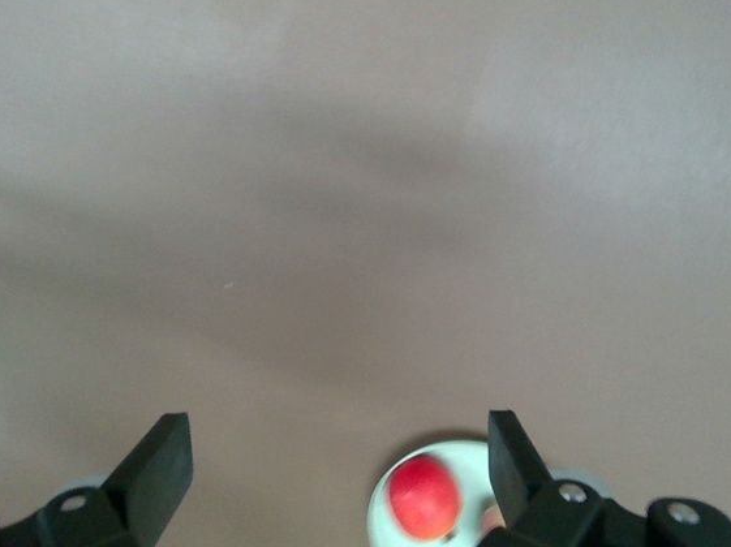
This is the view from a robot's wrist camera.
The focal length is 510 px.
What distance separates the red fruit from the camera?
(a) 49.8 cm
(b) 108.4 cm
a
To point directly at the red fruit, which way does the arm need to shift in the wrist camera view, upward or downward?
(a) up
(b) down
b
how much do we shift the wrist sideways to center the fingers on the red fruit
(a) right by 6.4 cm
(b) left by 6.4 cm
a
